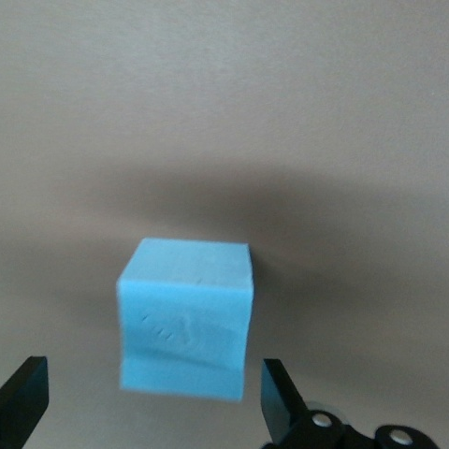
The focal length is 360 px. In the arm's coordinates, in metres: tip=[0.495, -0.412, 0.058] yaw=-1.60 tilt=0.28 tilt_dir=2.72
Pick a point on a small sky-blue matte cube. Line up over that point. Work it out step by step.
Small sky-blue matte cube: pixel (186, 318)
Where the gripper would land: (156, 365)
Error right in the image ≈ 0.014 m
Error up in the image ≈ 0.025 m
Image right, in the arm's axes = (cos(yaw), sin(yaw)) = (cos(-1.60), sin(-1.60)) = (-0.029, -1.000)
Image up, in the arm's axes = (-sin(yaw), cos(yaw)) = (1.000, -0.029)
Move = error right · image right + error up · image up = 0.014 · (-0.029, -1.000) + 0.025 · (1.000, -0.029) = (0.025, -0.015) m
New position = tip + move = (0.495, -0.412) + (0.025, -0.015) = (0.520, -0.427) m
Distance to move = √(0.025² + (-0.015)²) = 0.029 m
Lined up before moving (within 0.02 m)? 0.029 ≥ 0.02, so no
